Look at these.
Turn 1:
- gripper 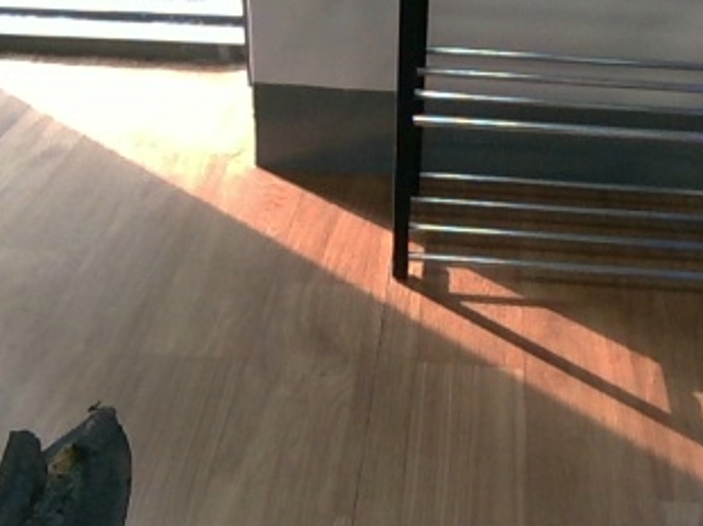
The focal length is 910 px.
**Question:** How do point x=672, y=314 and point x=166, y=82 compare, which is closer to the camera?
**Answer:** It looks like point x=672, y=314 is nearer.

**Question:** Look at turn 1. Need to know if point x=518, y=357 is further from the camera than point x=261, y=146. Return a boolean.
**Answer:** False

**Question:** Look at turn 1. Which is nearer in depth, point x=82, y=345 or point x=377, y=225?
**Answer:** That would be point x=82, y=345.

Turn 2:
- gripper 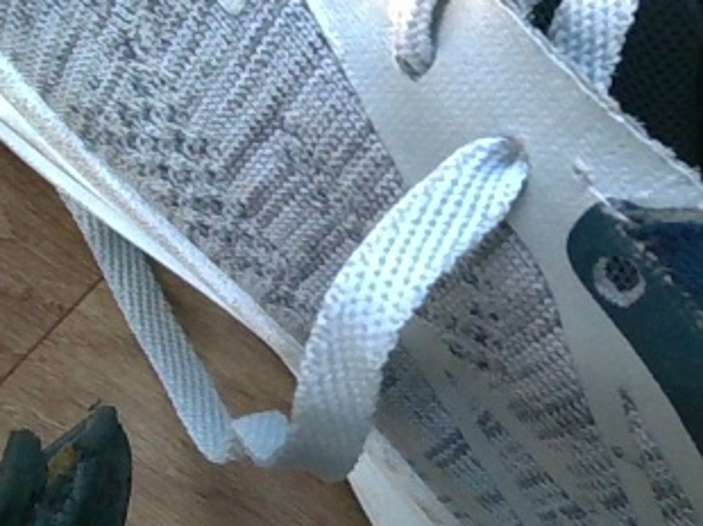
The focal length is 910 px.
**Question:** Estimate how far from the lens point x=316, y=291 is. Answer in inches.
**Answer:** 4.3 inches or so.

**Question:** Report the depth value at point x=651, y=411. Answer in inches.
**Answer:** 3.2 inches from the camera.

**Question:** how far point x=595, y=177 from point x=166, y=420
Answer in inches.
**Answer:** I'd say 4.3 inches.

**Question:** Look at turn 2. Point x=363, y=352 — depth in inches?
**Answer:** Around 2.9 inches.

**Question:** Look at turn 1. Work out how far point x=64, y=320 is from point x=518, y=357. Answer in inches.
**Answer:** Looks like 17.9 inches.

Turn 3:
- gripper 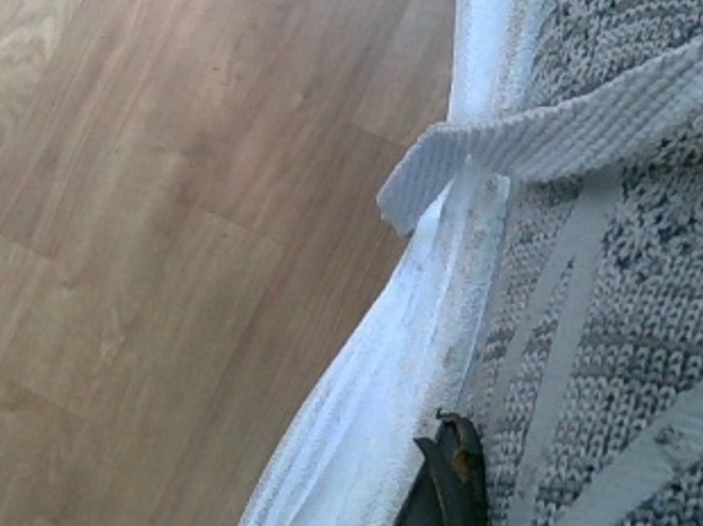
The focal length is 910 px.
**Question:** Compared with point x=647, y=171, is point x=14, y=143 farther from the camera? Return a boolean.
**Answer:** True

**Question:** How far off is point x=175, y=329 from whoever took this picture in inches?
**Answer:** Looks like 28.0 inches.

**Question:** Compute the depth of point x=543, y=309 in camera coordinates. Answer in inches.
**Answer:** Looks like 3.2 inches.

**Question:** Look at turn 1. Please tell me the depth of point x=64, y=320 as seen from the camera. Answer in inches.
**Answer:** 36.6 inches or so.

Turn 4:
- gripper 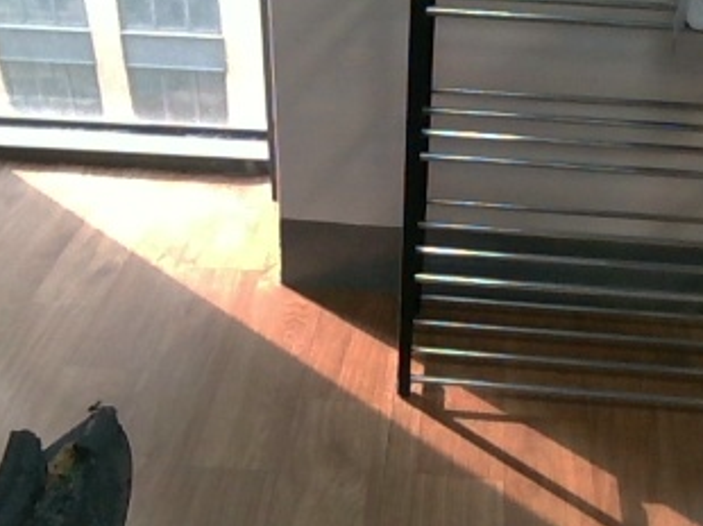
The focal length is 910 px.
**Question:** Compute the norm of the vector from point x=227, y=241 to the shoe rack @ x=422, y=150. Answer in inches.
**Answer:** 20.3 inches or so.

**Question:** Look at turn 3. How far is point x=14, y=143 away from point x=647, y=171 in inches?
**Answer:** It's about 29.9 inches.

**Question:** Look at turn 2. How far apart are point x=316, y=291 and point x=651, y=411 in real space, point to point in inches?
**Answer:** ~1.7 inches

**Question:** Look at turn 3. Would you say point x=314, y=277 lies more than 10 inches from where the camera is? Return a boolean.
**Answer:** True

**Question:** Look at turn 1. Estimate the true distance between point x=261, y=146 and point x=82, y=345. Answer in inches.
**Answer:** Estimated: 16.2 inches.

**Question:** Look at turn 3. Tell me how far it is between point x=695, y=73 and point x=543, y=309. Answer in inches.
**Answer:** That's roughly 1.0 inches.

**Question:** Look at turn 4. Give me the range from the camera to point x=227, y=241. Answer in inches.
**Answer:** 56.8 inches.

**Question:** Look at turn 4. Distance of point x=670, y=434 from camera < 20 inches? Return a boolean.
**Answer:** False

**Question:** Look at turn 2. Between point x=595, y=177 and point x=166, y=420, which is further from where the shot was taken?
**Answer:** I think point x=166, y=420.

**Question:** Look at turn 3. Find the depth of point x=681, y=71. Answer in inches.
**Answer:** Point x=681, y=71 sits about 3.0 inches away.

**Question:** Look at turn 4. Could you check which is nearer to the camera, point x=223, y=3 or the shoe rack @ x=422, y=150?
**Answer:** The shoe rack @ x=422, y=150 is closer.

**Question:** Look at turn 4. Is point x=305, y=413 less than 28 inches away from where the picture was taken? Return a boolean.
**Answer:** False

